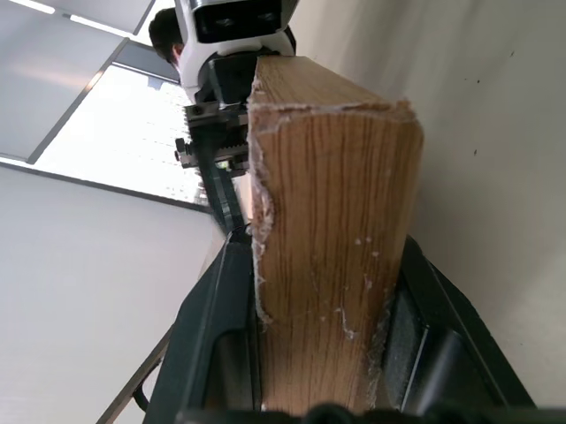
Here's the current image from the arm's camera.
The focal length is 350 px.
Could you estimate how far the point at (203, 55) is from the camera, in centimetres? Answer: 16.4 centimetres
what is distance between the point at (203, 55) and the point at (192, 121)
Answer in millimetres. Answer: 32 millimetres
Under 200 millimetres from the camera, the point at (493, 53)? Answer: Yes
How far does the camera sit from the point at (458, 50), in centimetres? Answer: 13.4 centimetres
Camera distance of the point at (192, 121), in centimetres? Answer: 16.4 centimetres
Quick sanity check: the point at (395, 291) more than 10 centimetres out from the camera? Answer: No
